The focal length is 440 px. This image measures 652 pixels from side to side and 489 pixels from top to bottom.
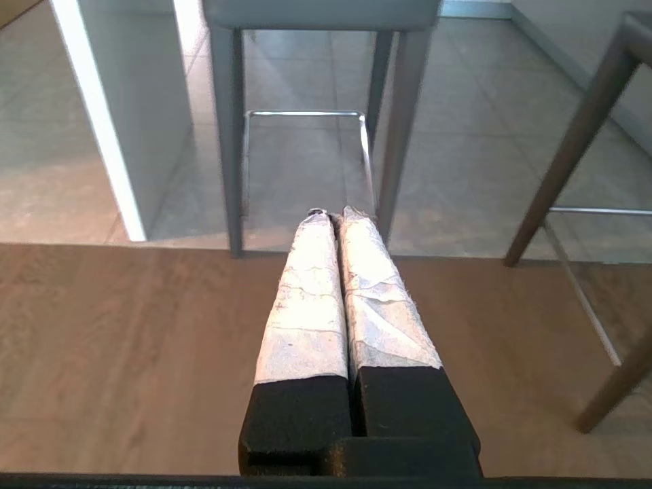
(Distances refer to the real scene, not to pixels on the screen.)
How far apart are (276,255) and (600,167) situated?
1.072 m

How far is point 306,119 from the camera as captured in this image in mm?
1532

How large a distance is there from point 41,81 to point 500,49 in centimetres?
198.2

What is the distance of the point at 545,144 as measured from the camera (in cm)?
150.6

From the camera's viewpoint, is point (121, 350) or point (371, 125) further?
point (371, 125)

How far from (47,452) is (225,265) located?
0.494 meters

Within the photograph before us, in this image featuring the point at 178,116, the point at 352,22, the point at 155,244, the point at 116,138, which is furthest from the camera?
the point at 178,116

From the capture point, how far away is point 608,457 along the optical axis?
2.537 ft

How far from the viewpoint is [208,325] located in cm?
89.1

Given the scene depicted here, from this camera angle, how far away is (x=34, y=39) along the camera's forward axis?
1905 mm

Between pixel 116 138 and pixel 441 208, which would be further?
pixel 441 208

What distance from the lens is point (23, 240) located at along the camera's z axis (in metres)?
1.013

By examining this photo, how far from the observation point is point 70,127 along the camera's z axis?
4.594 feet

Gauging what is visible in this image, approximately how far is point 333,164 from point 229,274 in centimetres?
52.8

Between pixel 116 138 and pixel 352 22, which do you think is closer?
pixel 352 22

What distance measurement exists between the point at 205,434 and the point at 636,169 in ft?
4.803

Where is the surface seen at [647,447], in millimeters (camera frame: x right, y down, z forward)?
(558, 353, 791)

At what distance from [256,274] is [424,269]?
1.296 feet

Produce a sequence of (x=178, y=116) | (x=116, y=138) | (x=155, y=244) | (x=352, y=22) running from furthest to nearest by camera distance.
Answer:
(x=178, y=116) > (x=155, y=244) > (x=116, y=138) > (x=352, y=22)

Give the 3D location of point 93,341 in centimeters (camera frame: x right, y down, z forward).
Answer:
(-46.5, 19.4, 84.2)

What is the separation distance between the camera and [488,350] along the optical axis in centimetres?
91.0

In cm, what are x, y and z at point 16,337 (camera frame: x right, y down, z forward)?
(-62.1, 18.8, 83.0)

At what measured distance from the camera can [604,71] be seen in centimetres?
75.1
